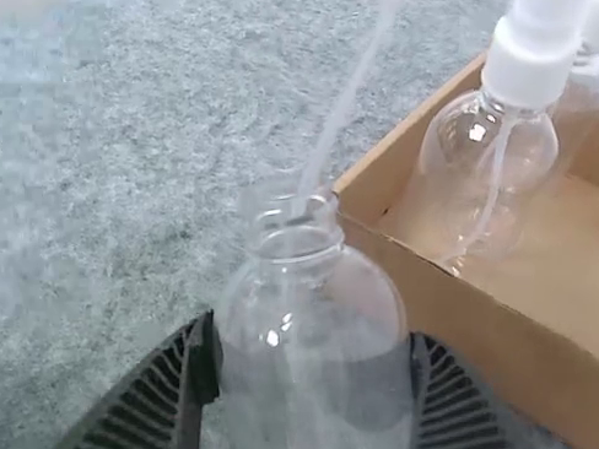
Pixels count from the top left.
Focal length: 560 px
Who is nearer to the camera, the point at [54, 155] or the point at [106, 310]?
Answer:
point at [106, 310]
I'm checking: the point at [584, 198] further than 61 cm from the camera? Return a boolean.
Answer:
False
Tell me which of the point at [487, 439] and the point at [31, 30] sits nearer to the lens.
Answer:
point at [487, 439]
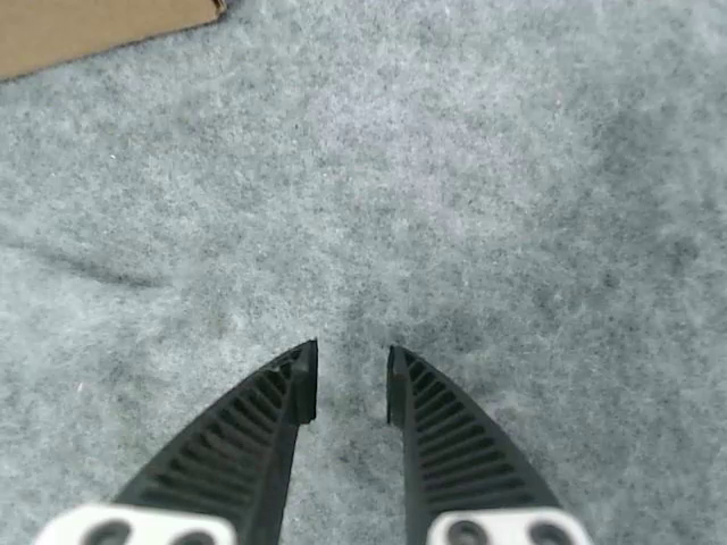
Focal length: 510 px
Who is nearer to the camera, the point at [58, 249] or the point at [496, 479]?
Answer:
point at [496, 479]
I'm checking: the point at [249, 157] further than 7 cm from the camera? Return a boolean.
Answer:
True
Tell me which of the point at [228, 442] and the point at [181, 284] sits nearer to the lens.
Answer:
point at [228, 442]
